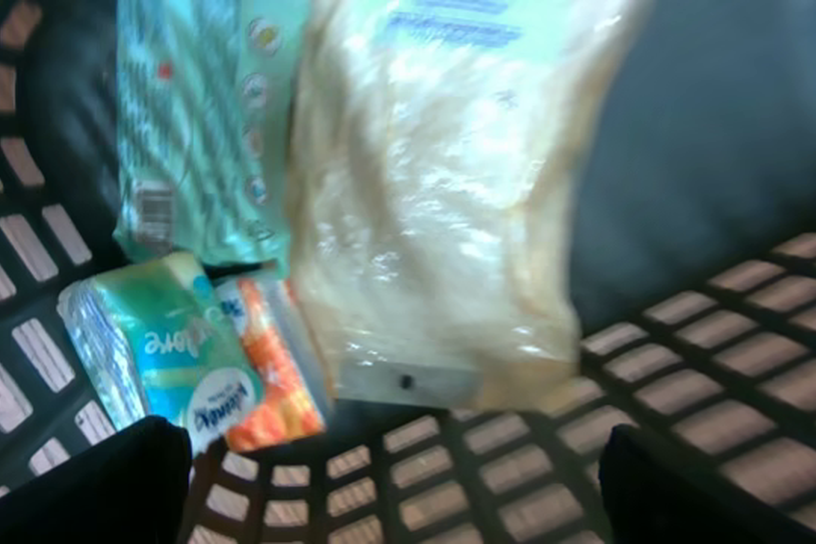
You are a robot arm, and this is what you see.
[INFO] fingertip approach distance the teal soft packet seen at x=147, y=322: 8 centimetres
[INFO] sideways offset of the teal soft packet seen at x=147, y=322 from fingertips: 9 centimetres to the left
